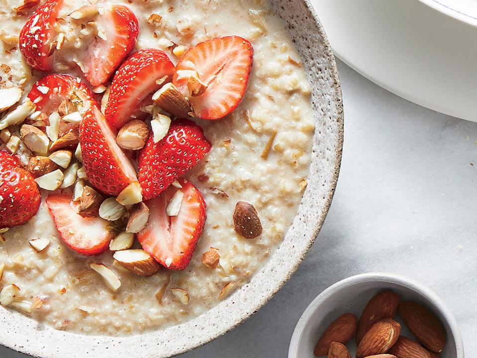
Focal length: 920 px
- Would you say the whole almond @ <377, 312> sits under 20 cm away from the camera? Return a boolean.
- False
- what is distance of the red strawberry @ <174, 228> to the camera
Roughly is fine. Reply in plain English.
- The image puts the red strawberry @ <174, 228> at a depth of 32 cm.
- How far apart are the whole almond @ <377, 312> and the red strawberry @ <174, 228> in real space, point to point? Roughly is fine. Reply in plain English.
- Between the whole almond @ <377, 312> and the red strawberry @ <174, 228>, the distance is 8 cm.
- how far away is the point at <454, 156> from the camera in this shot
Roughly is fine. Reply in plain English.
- The estimated depth of the point at <454, 156> from the camera is 35 cm.
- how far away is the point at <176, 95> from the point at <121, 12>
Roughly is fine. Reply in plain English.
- The distance from the point at <121, 12> to the point at <176, 95> is 4 cm.
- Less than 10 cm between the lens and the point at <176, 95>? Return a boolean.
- False
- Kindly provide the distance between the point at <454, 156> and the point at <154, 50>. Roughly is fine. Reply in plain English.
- The point at <454, 156> and the point at <154, 50> sit about 12 cm from each other.
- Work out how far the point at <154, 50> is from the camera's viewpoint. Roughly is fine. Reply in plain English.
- The z-distance from the camera to the point at <154, 50> is 31 cm.
